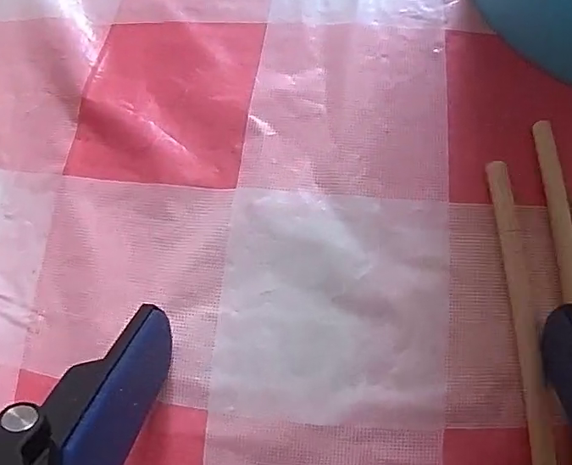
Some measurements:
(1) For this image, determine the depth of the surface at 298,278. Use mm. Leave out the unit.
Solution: 127
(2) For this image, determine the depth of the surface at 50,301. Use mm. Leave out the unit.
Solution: 132
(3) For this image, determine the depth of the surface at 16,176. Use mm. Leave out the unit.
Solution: 145
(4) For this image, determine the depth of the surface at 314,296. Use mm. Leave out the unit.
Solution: 125
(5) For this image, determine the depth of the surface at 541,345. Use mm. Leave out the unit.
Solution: 112
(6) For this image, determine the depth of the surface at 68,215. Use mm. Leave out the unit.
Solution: 139
